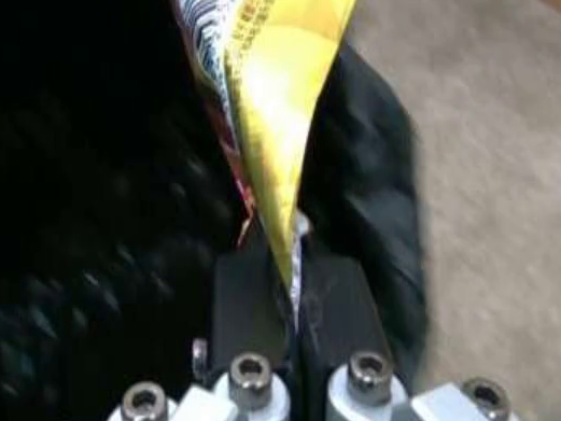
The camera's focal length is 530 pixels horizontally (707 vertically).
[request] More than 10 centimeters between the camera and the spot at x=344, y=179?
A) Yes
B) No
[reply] A)
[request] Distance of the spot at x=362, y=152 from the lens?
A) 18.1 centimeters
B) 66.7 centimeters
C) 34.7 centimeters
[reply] A)
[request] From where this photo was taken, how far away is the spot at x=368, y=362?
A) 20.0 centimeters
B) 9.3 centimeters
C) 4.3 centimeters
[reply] B)
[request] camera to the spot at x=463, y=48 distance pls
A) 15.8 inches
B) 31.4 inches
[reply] B)
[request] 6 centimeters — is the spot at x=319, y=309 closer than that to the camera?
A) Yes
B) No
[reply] B)
